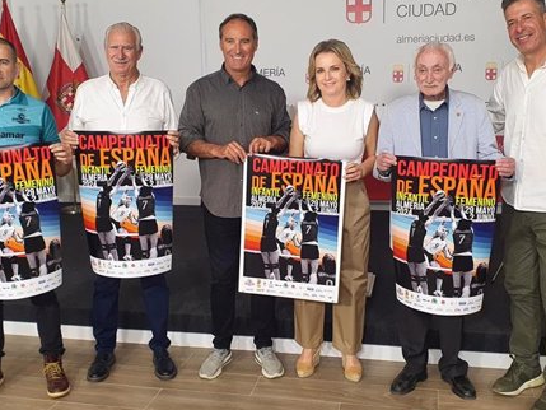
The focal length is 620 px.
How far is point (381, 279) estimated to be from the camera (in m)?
3.71

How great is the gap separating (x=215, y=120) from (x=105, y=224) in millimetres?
660

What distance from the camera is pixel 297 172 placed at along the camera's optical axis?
2.57 metres

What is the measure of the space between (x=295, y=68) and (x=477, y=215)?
11.2 feet

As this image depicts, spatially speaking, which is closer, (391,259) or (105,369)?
(105,369)

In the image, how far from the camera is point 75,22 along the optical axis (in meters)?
5.83

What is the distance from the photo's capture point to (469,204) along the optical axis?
238 centimetres

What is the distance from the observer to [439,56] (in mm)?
2340

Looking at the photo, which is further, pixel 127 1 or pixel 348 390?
pixel 127 1

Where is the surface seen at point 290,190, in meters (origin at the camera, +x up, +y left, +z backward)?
(0.06, -0.08, -2.61)

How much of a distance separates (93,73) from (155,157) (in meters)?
3.64

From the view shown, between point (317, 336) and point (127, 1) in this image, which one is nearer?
point (317, 336)

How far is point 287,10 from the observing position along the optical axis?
5.39 metres

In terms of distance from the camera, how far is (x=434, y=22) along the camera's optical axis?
5.14m

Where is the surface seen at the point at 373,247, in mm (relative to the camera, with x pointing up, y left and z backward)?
(-309, -730, -4447)

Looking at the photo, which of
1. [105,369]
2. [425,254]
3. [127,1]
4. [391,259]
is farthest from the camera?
[127,1]

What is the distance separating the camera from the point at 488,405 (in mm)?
2575

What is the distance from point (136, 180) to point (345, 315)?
1.10 metres

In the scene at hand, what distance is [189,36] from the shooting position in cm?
569

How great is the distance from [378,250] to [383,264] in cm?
35

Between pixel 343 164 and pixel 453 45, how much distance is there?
3158mm

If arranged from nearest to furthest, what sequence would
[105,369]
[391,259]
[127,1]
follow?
[105,369] < [391,259] < [127,1]

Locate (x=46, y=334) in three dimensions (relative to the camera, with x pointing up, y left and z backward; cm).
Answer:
(-57, 100, -276)
